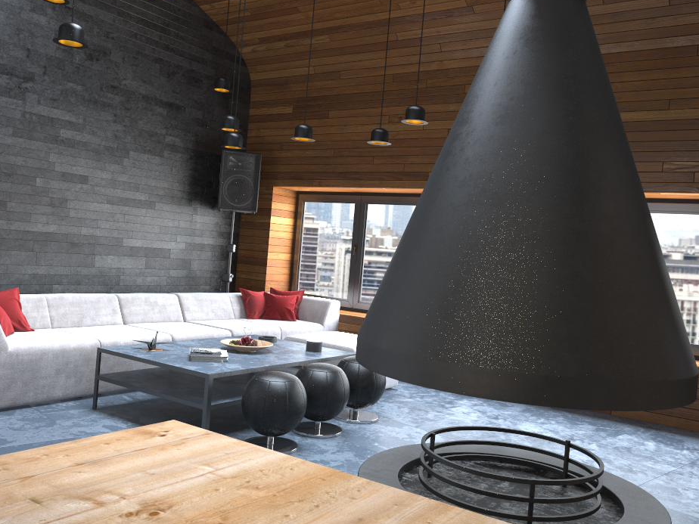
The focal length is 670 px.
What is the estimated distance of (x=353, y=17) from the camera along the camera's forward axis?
7036 millimetres

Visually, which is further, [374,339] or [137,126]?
[137,126]

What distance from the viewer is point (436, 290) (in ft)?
6.89

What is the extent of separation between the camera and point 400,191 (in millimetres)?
7488

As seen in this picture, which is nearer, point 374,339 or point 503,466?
point 374,339

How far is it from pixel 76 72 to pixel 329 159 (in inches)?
109

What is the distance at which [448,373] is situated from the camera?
1.98 m

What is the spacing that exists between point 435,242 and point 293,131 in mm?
6119

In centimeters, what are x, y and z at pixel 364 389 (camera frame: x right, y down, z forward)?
(11, 92, 485)

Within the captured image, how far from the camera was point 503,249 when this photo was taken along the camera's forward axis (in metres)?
2.03

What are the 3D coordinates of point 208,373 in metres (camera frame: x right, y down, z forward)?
(-0.86, 0.68, 4.10)

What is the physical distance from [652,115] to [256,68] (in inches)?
185

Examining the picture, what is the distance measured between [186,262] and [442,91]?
3476 mm

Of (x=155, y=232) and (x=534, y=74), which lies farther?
(x=155, y=232)

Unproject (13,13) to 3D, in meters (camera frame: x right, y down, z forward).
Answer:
(-2.98, -2.20, 5.98)

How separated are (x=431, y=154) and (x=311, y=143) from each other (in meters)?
1.62

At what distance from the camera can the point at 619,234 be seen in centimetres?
206

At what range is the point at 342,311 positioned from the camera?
783cm

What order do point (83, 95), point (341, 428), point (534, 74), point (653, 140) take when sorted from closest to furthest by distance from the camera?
point (534, 74), point (341, 428), point (653, 140), point (83, 95)

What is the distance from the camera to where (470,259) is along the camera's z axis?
207 centimetres

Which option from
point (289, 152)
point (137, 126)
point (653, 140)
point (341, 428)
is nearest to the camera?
point (341, 428)

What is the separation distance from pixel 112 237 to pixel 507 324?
5832mm

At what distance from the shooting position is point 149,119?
7244 millimetres
